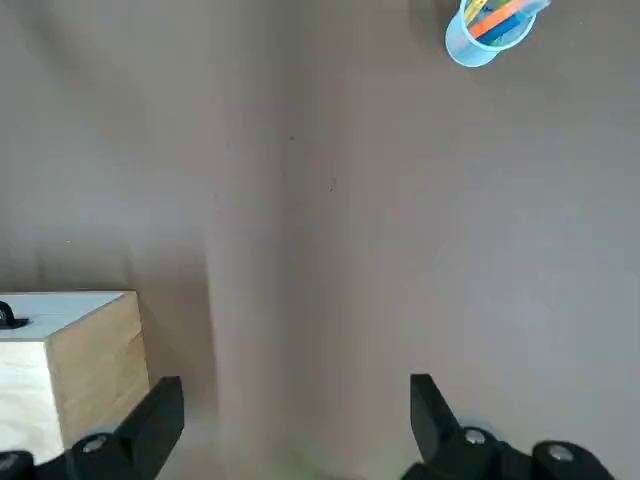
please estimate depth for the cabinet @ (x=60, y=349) 0.510 m
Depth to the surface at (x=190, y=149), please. 0.624 m
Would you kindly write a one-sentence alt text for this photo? A view from above a plain greyish-brown surface shows a wooden box with a black handle on the left, a light blue cup of colourful pens at the top right, and black gripper parts along the bottom edge.
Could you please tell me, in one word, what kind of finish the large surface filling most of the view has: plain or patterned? Plain
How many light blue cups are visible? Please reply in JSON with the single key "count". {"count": 1}
